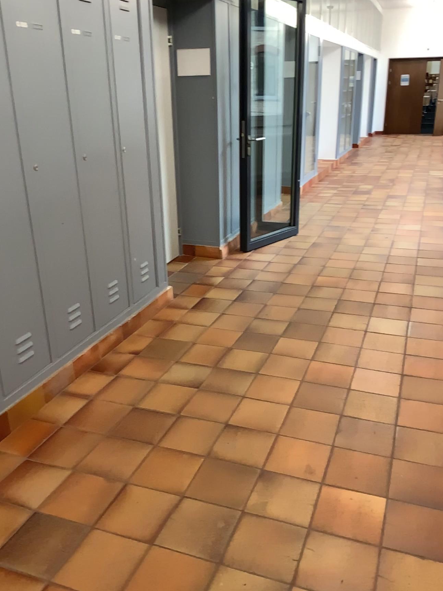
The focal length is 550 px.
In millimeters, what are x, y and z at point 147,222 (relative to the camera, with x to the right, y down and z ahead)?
(-499, -494, 3674)

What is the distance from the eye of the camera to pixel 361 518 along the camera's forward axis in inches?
79.0

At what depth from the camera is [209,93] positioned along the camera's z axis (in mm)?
4672

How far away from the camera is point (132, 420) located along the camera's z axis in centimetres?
264

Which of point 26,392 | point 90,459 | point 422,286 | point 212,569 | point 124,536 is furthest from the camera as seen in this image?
point 422,286

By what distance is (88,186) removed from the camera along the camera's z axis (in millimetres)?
2999

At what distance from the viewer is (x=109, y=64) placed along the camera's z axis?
3051mm

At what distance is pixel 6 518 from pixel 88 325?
132cm

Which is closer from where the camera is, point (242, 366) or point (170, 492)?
point (170, 492)

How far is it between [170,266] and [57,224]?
211cm

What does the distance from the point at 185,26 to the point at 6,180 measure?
2.77 metres

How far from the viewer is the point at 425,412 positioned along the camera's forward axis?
2625 mm

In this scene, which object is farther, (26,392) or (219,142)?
(219,142)

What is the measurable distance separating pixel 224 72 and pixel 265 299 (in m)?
2.10

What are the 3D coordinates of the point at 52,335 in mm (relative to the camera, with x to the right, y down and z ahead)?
(-883, 208, 2849)

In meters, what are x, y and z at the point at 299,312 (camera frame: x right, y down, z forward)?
(0.55, 0.12, 3.83)

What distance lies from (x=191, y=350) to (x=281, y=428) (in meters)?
0.93

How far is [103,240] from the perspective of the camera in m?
3.22

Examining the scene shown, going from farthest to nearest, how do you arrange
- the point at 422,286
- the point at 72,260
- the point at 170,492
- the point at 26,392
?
the point at 422,286, the point at 72,260, the point at 26,392, the point at 170,492

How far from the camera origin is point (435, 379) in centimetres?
292

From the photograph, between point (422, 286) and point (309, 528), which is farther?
point (422, 286)

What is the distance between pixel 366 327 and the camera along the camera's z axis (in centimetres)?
358

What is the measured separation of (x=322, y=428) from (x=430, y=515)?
2.08 ft
